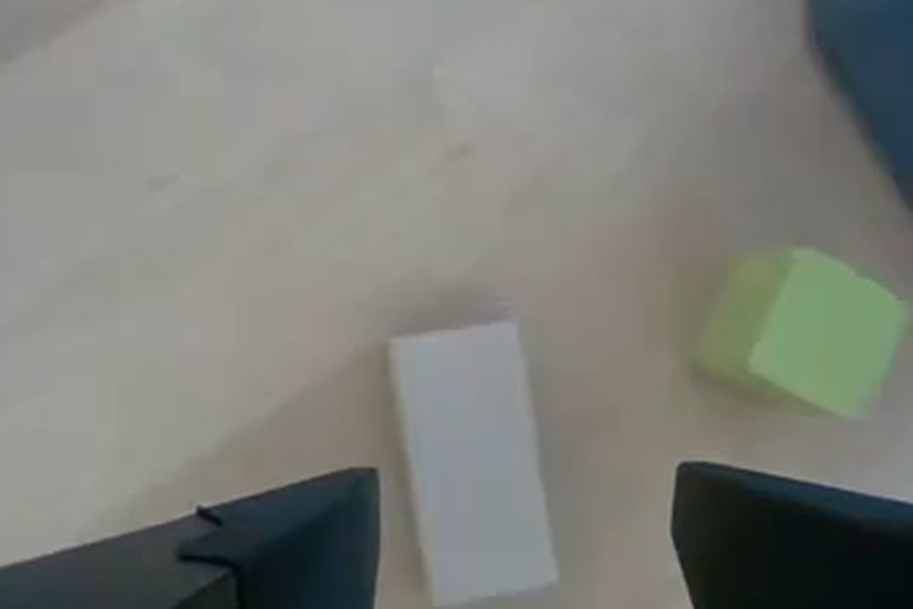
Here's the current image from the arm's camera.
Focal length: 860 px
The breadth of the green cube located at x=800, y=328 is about 39 mm.
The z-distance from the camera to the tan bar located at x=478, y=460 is 192 mm.
